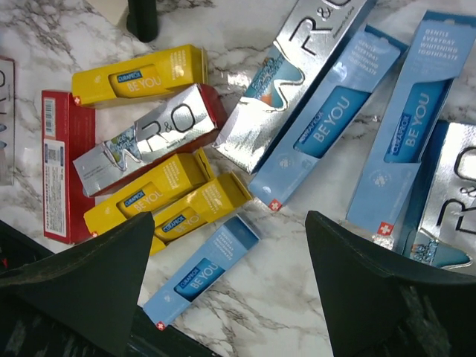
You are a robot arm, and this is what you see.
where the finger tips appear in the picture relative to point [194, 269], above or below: above
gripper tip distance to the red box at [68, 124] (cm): 28.0
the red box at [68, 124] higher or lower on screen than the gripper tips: higher
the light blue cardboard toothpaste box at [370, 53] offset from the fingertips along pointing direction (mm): 133
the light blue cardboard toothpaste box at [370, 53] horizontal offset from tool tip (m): right 0.107
